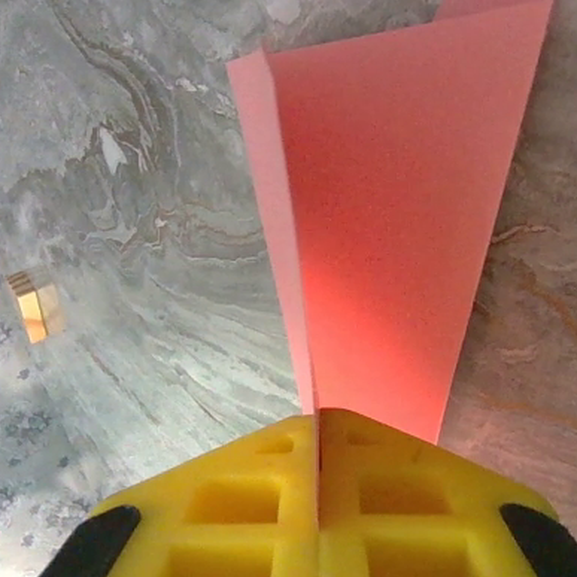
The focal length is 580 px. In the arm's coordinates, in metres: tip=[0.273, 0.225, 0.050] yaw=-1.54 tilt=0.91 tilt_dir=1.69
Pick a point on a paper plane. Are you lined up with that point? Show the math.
Paper plane: pixel (394, 191)
Going straight down, the gripper lands at: (451, 354)
Offset right in the image ≈ -0.010 m
Offset up in the image ≈ 0.033 m
Image right, in the arm's axes = (cos(yaw), sin(yaw)) = (cos(-1.54), sin(-1.54)) = (0.031, -1.000)
Image up, in the arm's axes = (-sin(yaw), cos(yaw)) = (1.000, 0.031)
Move = offset right · image right + offset up · image up = -0.010 · (0.031, -1.000) + 0.033 · (1.000, 0.031) = (0.033, 0.011) m
Target = tip + move = (0.273, 0.225) + (0.033, 0.011) = (0.306, 0.236) m
Distance to move = √(0.033² + 0.011²) = 0.035 m
Lined up (within 0.02 m)? 0.035 ≥ 0.02, so no
